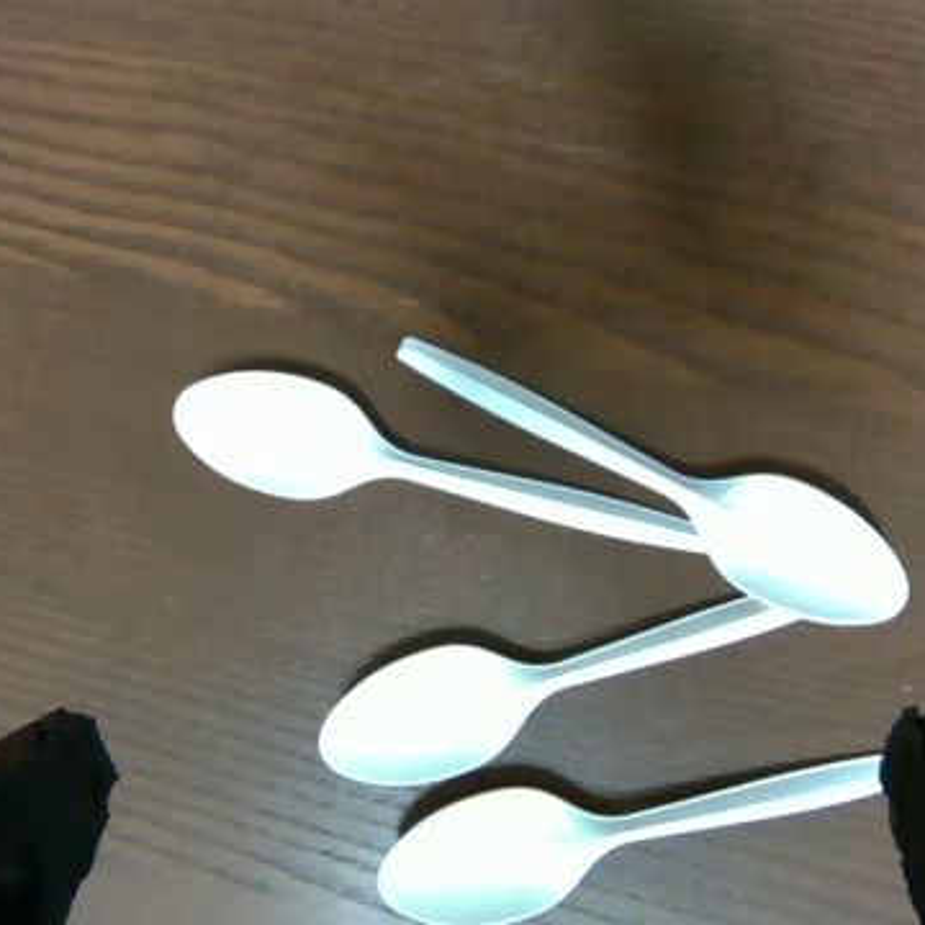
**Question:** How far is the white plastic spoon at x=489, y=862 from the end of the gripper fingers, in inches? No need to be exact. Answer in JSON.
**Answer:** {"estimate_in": 7}

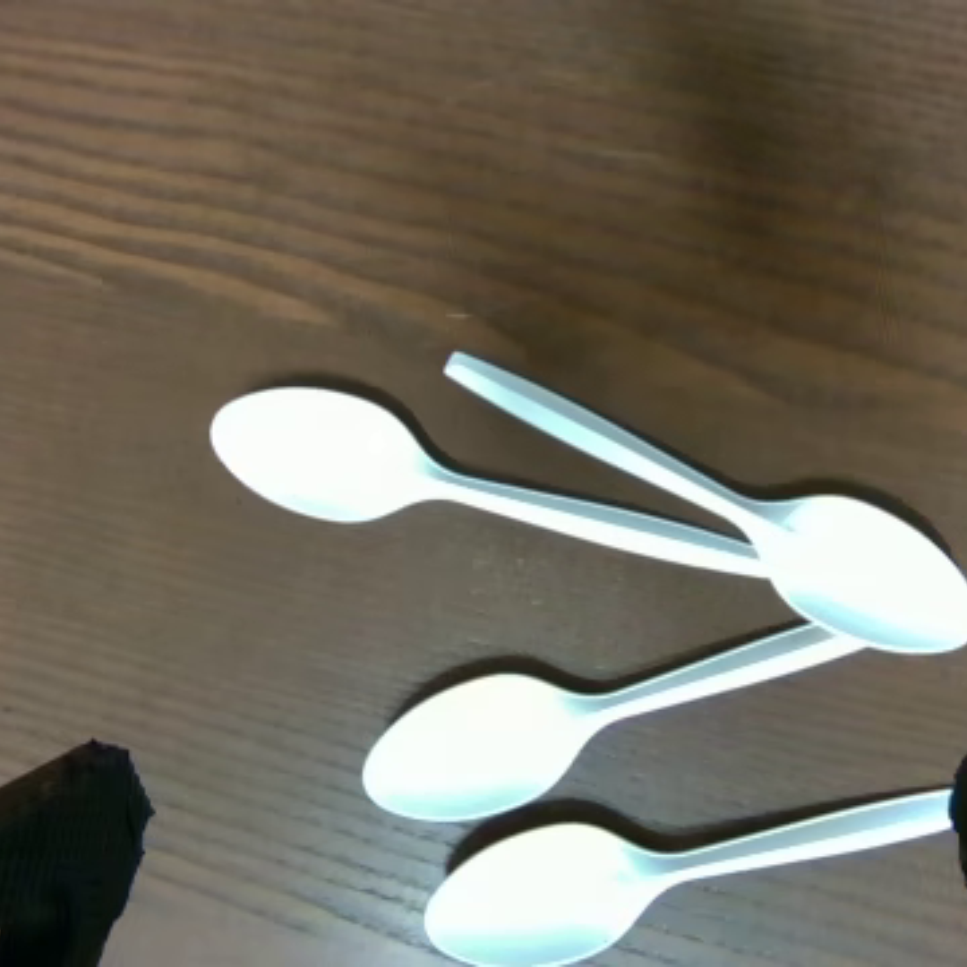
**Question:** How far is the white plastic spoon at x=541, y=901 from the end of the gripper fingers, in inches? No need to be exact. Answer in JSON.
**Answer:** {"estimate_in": 7}

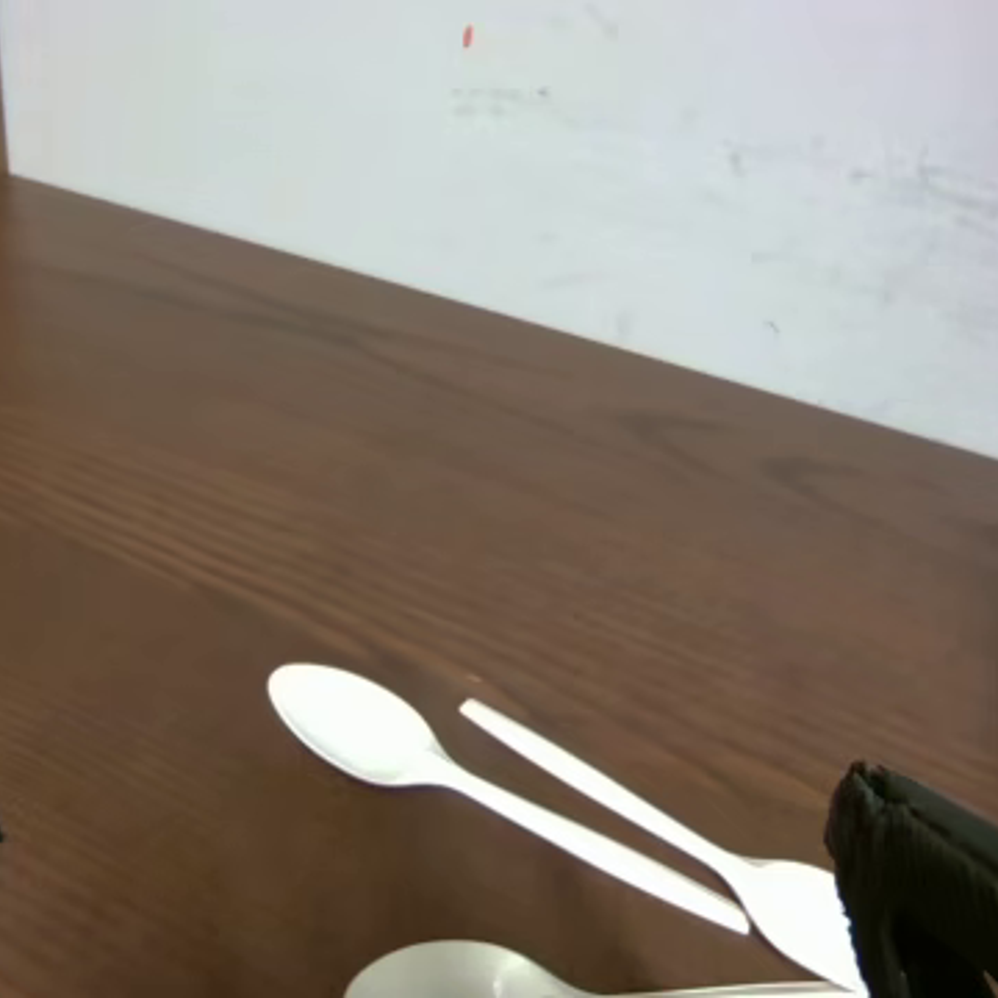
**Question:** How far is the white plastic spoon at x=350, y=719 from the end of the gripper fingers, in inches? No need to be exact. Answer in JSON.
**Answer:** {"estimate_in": 8}

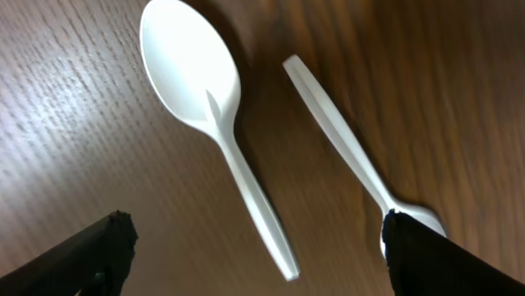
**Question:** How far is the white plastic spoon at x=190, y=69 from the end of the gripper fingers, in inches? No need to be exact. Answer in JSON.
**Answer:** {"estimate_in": 3}

